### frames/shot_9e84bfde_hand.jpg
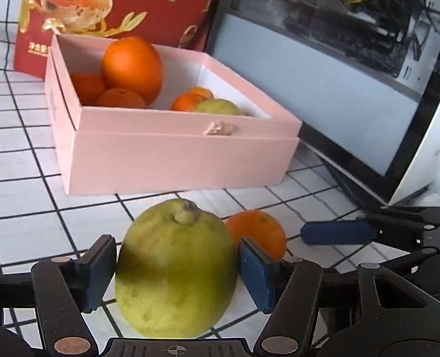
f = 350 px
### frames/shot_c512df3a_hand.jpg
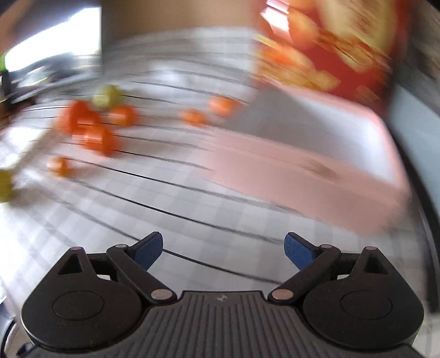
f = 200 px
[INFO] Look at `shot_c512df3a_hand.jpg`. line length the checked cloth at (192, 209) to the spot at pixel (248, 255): 7.3 centimetres
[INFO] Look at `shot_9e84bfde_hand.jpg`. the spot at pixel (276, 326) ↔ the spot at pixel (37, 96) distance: 36.2 centimetres
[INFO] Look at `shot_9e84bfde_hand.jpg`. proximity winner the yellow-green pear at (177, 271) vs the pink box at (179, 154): The yellow-green pear
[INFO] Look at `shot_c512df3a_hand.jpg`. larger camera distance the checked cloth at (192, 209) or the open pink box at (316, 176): The checked cloth
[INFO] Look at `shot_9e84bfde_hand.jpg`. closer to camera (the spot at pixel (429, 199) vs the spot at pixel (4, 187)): The spot at pixel (4, 187)
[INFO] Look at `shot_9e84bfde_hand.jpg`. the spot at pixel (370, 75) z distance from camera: 33.3 centimetres
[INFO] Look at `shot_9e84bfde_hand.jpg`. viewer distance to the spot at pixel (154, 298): 12.0 centimetres
